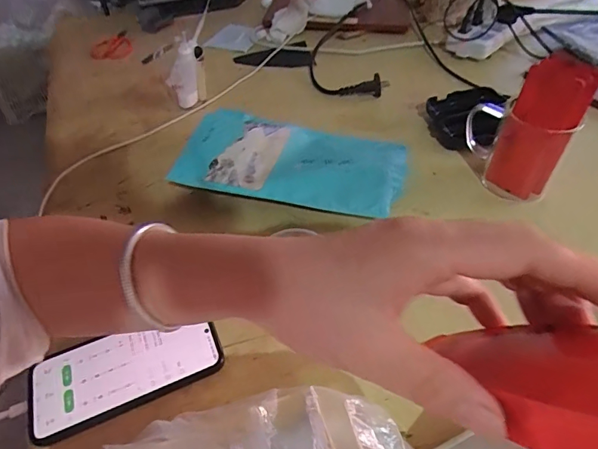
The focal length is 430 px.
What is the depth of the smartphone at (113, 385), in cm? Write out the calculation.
Edge pixels: (28, 411), (216, 329)
Physical size across the line of sight ≈ 17.9 cm
Size in pixels = √((216 − 28)² + (411 − 329)²) = 205 px
Distance from the camera = focal length × physical size ÷ size in pixels = 430 × 17.9 ÷ 205 = 37.5 cm
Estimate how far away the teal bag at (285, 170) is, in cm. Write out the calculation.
Edge pixels: (184, 146), (403, 185)
Physical size across the line of sight ≈ 27.1 cm
Size in pixels = √((403 − 184)² + (185 − 146)²) = 222 px
Distance from the camera = focal length × physical size ÷ size in pixels = 430 × 27.1 ÷ 222 = 52.5 cm
